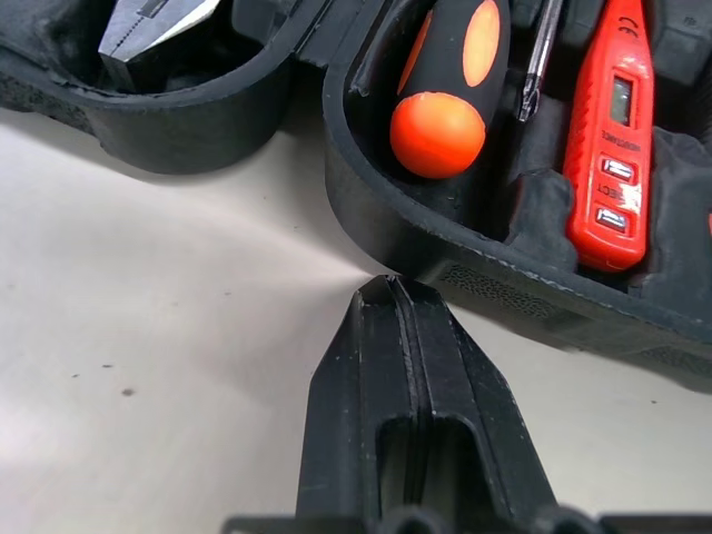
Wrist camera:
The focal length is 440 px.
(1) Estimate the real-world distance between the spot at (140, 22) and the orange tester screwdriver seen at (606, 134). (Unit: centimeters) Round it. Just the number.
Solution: 10
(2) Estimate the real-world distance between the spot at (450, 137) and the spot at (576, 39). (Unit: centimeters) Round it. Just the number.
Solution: 6
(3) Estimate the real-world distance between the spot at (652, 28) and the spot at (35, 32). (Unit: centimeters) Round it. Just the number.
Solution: 15
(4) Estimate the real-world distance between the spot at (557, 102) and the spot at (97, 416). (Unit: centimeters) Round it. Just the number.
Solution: 13
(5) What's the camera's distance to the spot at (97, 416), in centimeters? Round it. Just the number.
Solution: 8
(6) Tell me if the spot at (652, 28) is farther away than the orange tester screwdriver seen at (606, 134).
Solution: yes
